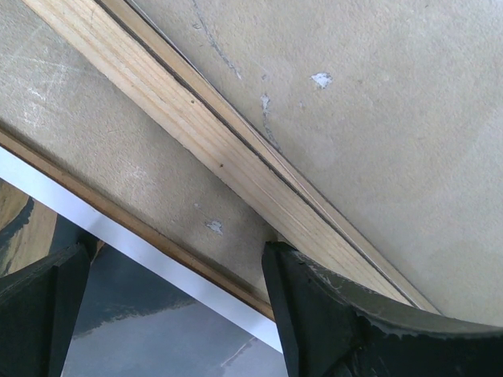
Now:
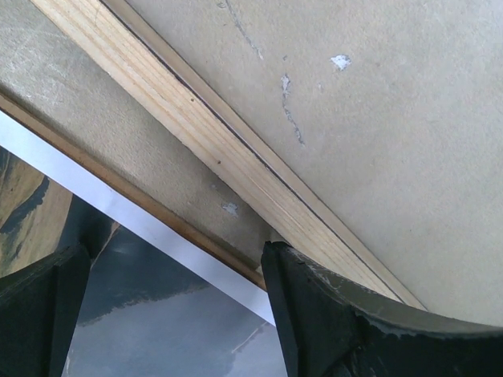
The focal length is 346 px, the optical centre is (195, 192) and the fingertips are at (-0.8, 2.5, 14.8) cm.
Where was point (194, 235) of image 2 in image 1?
[178, 253]
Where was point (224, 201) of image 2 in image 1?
[207, 219]
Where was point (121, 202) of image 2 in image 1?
[104, 221]
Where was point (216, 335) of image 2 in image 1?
[204, 349]
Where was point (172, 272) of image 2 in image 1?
[159, 288]
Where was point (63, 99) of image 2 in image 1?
[44, 122]
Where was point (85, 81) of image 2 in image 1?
[65, 104]
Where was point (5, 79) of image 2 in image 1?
out of view
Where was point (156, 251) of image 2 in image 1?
[142, 268]
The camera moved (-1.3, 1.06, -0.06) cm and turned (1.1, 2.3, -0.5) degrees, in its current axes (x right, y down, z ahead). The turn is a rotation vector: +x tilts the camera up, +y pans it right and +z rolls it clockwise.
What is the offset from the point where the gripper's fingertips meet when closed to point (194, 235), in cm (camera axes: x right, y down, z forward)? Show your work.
Same point in image 1: (178, 253)
Lens distortion: small
With the camera's turn undone = (178, 253) rotated by (-1.1, -2.3, 0.5) degrees = (163, 260)
Disparity in x = 163 − 194 = -31 px
Pixels from centre = 163 − 195 = -32 px
Depth = (focal length × move right − pixels from centre × move ahead) / disparity = (346 × (-1.3) − (-32) × (-0.06)) / (-31) = (-449.8 − 1.92) / (-31) = -451.72 / (-31) = 14.6 cm
Right of the camera = (x − centre x) × depth / focal length = (194 − 195) × 14.6 / 346 = 0.0 cm
Down from the camera = (y − centre y) × depth / focal length = (235 − 192) × 14.6 / 346 = 1.8 cm
From the fingertips = (right, down, depth) − fingertips = (0.0, 1.8, 14.6) − (-0.8, 2.5, 14.8) = (0.8, -0.7, -0.2) cm
Between the fingers? yes
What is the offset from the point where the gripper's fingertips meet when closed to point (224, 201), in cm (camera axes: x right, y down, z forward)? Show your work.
Same point in image 1: (207, 219)
Lens distortion: small
With the camera's turn undone = (207, 219) rotated by (-1.1, -2.3, 0.5) degrees = (193, 226)
Disparity in x = 193 − 224 = -31 px
Pixels from centre = 193 − 195 = -2 px
Depth = (focal length × move right − pixels from centre × move ahead) / disparity = (346 × (-1.3) − (-2) × (-0.06)) / (-31) = (-449.8 − 0.12) / (-31) = -449.92 / (-31) = 14.5 cm
Right of the camera = (x − centre x) × depth / focal length = (224 − 195) × 14.5 / 346 = 1.2 cm
Down from the camera = (y − centre y) × depth / focal length = (201 − 192) × 14.5 / 346 = 0.4 cm
From the fingertips = (right, down, depth) − fingertips = (1.2, 0.4, 14.5) − (-0.8, 2.5, 14.8) = (2.0, -2.1, -0.3) cm
Between the fingers? maybe
